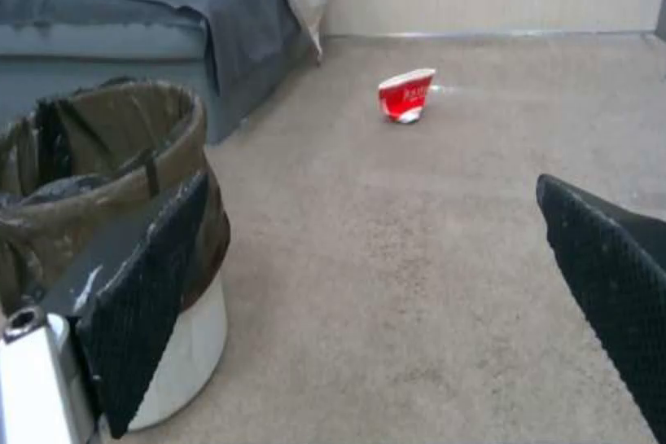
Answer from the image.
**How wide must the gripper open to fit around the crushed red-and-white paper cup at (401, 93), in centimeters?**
around 11.7cm

